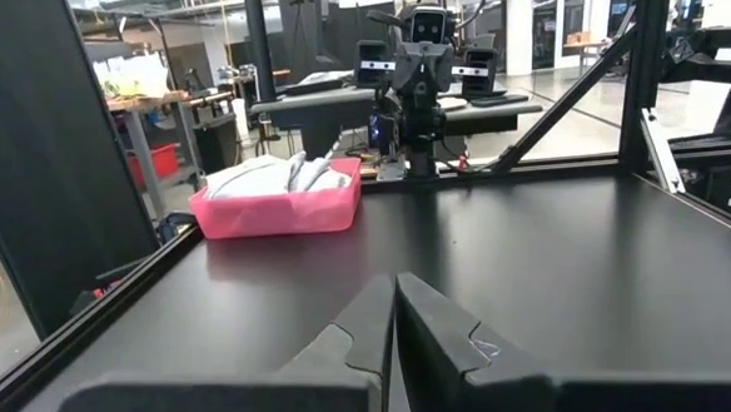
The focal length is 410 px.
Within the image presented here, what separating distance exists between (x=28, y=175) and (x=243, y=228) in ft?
4.152

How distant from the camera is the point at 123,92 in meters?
2.748

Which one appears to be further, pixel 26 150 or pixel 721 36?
pixel 26 150

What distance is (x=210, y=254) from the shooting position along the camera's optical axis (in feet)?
1.904

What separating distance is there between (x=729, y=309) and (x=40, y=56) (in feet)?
6.367

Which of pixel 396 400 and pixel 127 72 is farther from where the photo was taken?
pixel 127 72

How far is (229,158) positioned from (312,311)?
167.28 inches

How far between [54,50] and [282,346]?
1.696 meters

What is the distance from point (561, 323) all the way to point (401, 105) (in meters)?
0.465

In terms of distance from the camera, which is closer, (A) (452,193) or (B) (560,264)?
(B) (560,264)

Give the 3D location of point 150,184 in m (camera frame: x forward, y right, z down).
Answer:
(2.856, -1.536, -0.151)

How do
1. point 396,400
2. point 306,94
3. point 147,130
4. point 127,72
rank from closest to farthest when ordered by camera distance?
point 396,400
point 306,94
point 127,72
point 147,130

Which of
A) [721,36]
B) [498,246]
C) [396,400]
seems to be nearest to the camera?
[396,400]

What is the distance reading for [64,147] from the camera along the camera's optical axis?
1498 mm

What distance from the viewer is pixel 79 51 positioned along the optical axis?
1565 mm

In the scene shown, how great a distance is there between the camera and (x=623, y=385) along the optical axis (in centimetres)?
3.5

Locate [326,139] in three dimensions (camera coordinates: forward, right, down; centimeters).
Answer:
(117.1, -11.4, -19.0)

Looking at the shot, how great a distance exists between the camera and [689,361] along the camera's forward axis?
30.0cm

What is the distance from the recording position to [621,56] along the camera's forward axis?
0.656m

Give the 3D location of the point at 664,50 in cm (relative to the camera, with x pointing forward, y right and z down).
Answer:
(63.7, 46.1, -23.9)

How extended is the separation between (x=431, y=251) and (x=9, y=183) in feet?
5.034

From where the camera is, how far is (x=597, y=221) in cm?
53.3

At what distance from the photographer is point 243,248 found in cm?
58.5
